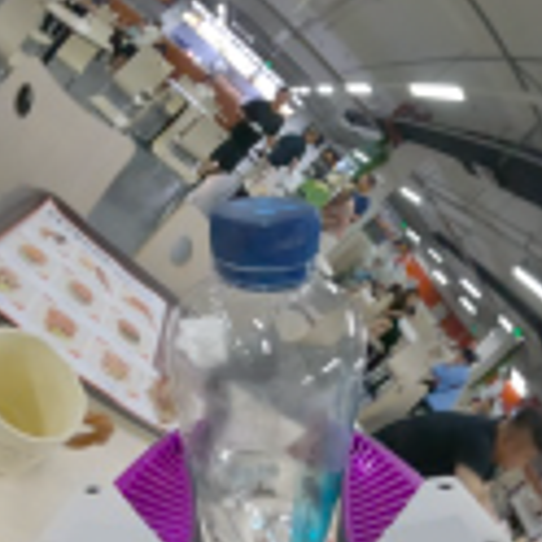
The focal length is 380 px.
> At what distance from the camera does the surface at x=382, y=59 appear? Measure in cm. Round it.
480
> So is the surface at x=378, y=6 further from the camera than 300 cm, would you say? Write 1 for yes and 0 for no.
1
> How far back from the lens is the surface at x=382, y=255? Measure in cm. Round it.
681
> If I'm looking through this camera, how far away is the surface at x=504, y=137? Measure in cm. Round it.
389
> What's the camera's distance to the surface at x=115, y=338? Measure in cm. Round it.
46
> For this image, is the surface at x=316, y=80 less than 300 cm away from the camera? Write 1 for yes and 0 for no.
0
